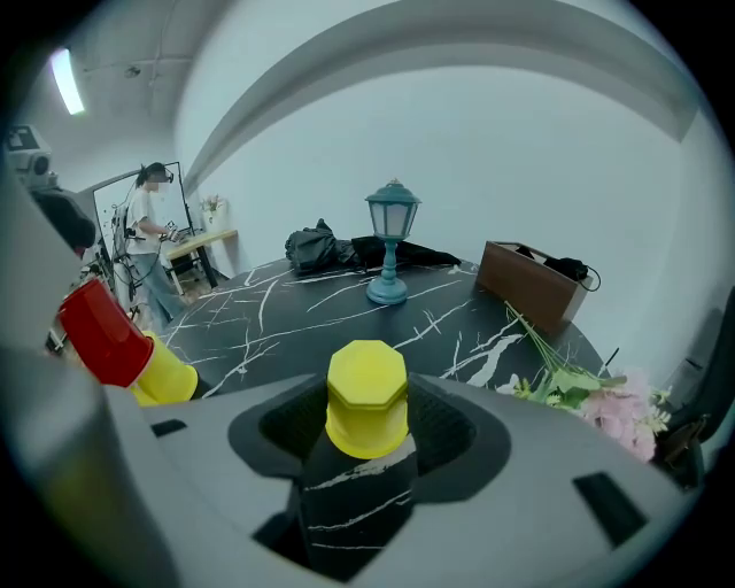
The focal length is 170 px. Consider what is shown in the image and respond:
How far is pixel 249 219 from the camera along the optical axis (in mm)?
1074

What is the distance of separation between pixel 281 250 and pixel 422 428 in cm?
113.7

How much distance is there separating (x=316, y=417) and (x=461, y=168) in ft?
2.001

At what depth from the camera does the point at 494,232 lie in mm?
429

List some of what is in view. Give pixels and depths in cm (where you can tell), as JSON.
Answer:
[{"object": "lantern", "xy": [391, 241], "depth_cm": 25.4}, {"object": "brown box", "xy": [535, 283]}, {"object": "black marble table", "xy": [287, 309], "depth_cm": 28.0}]

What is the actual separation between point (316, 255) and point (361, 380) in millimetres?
346

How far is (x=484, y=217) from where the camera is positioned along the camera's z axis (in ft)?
1.400

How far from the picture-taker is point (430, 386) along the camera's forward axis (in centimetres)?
8.3

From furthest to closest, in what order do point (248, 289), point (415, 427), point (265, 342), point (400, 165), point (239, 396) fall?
point (400, 165)
point (248, 289)
point (265, 342)
point (415, 427)
point (239, 396)

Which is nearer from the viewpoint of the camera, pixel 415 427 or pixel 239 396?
pixel 239 396

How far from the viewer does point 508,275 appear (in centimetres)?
27.6

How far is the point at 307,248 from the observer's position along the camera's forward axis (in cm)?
39.7

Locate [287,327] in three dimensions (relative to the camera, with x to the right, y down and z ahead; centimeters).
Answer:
(-11.7, 5.3, 24.1)

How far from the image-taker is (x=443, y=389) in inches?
3.02

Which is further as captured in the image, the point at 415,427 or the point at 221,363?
the point at 221,363

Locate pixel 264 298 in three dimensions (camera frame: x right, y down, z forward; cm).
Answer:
(-20.0, 1.1, 31.1)

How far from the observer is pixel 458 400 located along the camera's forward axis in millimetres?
66

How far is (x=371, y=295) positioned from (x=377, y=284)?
0.079 ft
